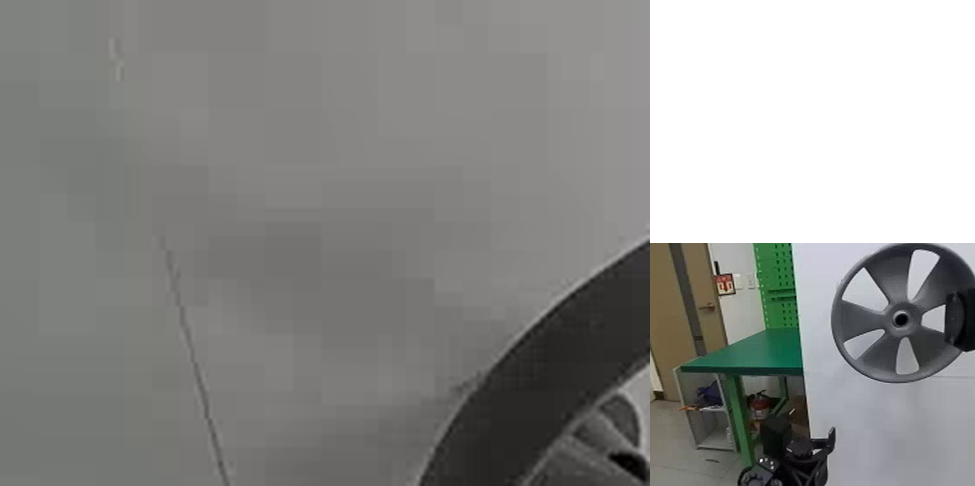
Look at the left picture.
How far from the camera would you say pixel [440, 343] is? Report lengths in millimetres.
458 millimetres
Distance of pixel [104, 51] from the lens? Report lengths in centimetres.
40.5 centimetres
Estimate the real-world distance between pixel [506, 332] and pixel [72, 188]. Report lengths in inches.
10.5 inches
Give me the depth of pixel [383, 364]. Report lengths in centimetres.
45.8 centimetres
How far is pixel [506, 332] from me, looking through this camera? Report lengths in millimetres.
462 millimetres
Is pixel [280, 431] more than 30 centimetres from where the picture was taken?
Yes
